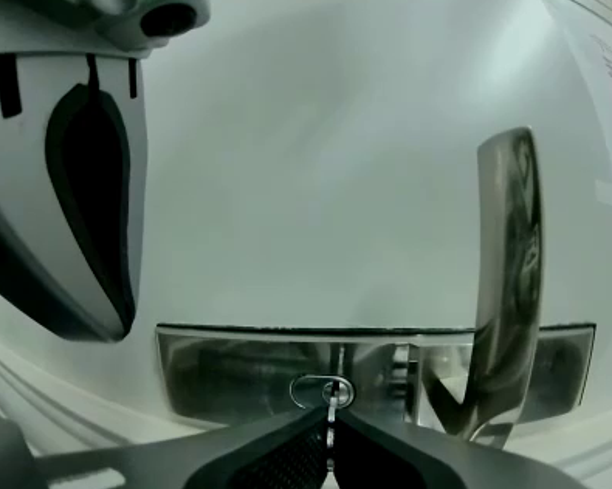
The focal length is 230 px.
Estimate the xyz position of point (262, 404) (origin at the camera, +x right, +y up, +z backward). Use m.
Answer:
(-0.031, -0.100, -0.127)

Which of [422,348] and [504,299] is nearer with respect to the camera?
[504,299]

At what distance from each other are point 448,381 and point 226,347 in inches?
5.30

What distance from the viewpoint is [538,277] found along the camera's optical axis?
0.054 m

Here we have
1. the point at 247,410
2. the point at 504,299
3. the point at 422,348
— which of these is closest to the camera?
the point at 504,299

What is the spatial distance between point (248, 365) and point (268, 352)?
1.8 cm

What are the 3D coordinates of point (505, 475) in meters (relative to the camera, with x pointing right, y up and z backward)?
(0.056, -0.064, -0.031)

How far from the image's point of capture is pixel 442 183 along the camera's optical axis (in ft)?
0.438

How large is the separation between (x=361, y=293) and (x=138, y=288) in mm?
172

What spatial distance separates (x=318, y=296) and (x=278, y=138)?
0.355 feet

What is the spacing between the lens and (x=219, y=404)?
0.135 metres

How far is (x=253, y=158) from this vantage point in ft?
0.528

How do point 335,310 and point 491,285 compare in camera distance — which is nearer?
point 491,285

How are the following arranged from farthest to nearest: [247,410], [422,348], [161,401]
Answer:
[161,401] → [247,410] → [422,348]

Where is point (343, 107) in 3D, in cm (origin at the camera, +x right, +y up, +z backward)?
(2.2, 9.4, -15.3)

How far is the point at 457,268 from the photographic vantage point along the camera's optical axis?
0.125m

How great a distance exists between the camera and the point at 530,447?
3.12 inches

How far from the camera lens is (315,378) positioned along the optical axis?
0.399 feet

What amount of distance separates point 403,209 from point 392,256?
0.030m

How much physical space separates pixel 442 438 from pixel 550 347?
11.4 cm

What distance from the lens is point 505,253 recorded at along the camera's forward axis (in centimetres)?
6.5

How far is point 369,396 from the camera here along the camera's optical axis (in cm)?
11.3

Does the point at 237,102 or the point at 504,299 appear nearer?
the point at 504,299
